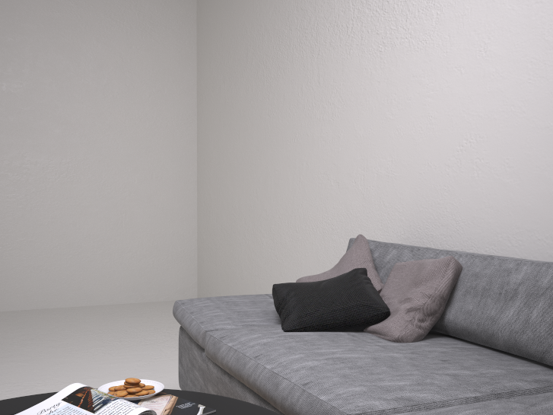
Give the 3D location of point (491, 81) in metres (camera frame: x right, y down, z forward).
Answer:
(0.89, -0.52, 2.81)

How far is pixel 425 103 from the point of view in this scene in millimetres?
3210

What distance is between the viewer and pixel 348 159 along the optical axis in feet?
12.7

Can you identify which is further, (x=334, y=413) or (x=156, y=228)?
(x=156, y=228)

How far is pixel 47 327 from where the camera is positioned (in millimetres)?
4998

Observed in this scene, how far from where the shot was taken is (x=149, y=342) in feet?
14.7

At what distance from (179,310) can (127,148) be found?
3.49 m

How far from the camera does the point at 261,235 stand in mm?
5002

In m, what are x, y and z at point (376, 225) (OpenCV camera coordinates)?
(0.54, 0.09, 3.59)

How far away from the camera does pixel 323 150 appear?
4.12m

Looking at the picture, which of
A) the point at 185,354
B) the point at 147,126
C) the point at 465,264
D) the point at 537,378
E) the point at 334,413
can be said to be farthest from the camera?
the point at 147,126

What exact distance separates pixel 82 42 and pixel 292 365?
4692mm

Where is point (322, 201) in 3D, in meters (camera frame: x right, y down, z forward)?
(0.28, -0.04, 4.14)

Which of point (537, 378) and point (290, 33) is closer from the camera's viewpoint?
point (537, 378)

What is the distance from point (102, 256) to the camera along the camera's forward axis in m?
6.03

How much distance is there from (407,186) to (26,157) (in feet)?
12.1

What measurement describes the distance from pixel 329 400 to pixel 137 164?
473cm

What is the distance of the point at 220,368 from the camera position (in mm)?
2458

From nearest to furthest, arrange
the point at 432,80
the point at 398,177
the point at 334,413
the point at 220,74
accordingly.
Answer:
1. the point at 334,413
2. the point at 432,80
3. the point at 398,177
4. the point at 220,74

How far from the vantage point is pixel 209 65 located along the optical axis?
604 cm

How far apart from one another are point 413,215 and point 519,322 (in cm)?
122

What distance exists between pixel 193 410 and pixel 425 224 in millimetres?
1905
